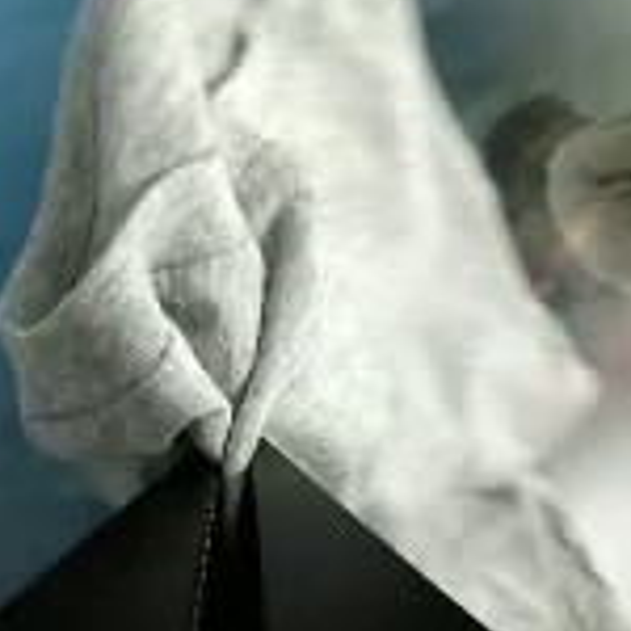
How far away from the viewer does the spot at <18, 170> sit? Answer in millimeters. 215 millimeters
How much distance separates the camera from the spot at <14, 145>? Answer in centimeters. 21 centimeters
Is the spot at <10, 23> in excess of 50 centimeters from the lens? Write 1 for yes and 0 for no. 0
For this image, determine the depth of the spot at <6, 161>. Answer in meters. 0.21 meters
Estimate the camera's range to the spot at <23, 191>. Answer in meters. 0.22 meters
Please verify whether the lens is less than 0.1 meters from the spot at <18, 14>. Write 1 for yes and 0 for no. 0
